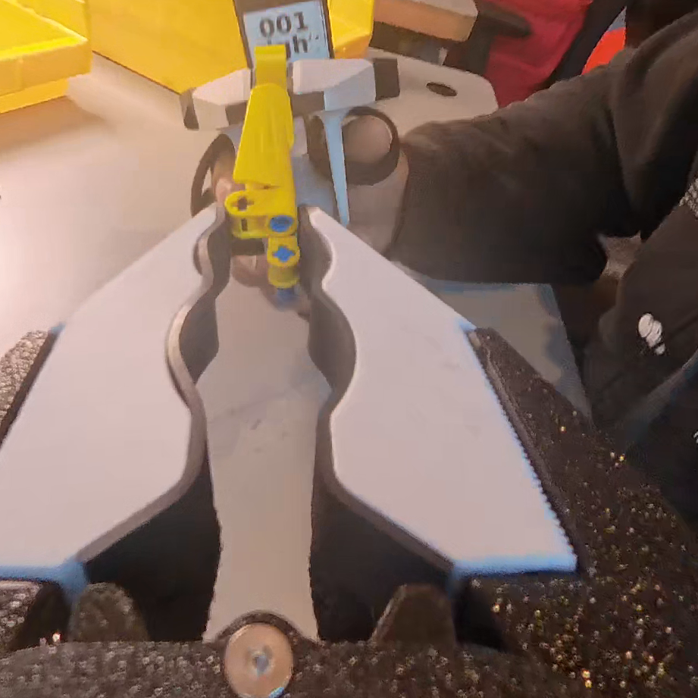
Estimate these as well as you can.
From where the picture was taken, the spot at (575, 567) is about 7.1 centimetres away.
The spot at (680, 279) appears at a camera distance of 29.6 centimetres.
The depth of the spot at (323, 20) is 28.2 centimetres.
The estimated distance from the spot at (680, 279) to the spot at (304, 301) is 18.9 centimetres.
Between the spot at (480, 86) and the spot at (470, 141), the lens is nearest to the spot at (470, 141).
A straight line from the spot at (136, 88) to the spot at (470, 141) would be 29.7 centimetres long.
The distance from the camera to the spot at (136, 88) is 49.1 centimetres.
